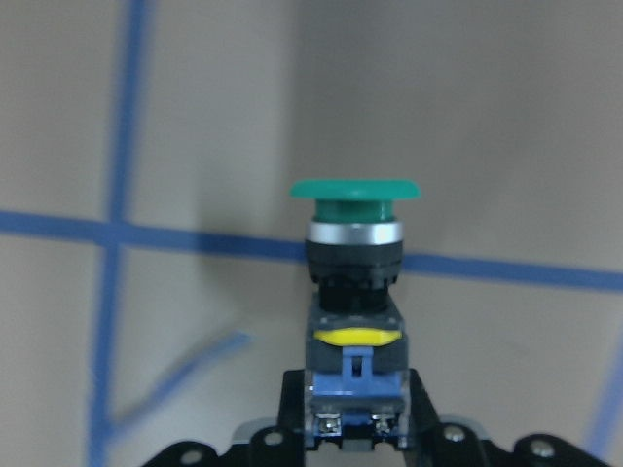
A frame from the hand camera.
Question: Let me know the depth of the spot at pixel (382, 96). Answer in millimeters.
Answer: Approximately 195 mm.

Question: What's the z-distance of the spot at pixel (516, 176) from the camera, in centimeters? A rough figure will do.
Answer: Approximately 20 cm.

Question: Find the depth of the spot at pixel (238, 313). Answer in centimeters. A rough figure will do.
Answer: Approximately 21 cm.

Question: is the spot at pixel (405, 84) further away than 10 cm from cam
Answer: Yes.

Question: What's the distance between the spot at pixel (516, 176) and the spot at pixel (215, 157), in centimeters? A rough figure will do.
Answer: Approximately 14 cm.

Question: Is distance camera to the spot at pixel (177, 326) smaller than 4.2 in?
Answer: No.

